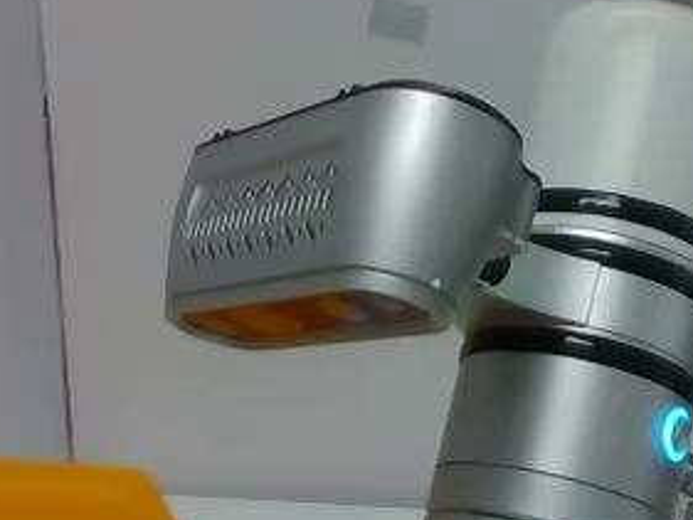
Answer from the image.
In the actual world, the spot at pixel (361, 454) is how far from the spot at pixel (689, 311)?
1. 49.6cm
2. 78.2cm
Answer: 1
depth from camera for the spot at pixel (228, 13)
1. 53.0cm
2. 79.6cm
Answer: 2
Tell me how far into the scene the spot at pixel (474, 489) sits, measured from the camera.
1. 33.5cm
2. 50.3cm
Answer: 1
Roughly how far is the spot at pixel (228, 13) from the spot at pixel (161, 301) in the actual scene?
1. 16.2cm
2. 7.4cm
Answer: 1
